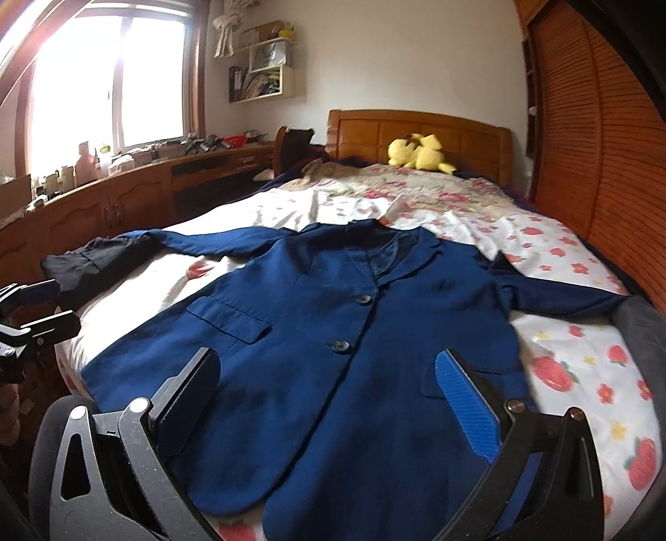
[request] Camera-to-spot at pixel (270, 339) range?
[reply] approx. 27.1 cm
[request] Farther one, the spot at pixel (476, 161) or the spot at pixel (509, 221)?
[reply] the spot at pixel (476, 161)
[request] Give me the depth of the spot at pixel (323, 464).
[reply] approx. 14.8 cm
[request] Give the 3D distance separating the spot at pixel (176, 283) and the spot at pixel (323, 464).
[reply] approx. 36.3 cm
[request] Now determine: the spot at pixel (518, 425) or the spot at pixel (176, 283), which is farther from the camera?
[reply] the spot at pixel (176, 283)
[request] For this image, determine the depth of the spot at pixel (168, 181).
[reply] approx. 103.8 cm
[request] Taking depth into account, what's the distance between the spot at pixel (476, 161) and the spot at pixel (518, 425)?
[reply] approx. 190.1 cm
